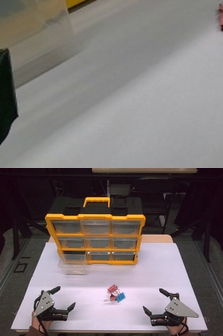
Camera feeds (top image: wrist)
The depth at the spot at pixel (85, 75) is 247 millimetres.
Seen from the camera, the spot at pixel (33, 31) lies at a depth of 228 millimetres.
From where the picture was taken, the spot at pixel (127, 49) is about 264 millimetres away.
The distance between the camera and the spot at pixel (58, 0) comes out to 226 millimetres.
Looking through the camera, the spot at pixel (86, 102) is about 225 millimetres away.
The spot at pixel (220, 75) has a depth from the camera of 221 millimetres.
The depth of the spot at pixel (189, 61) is 238 millimetres.
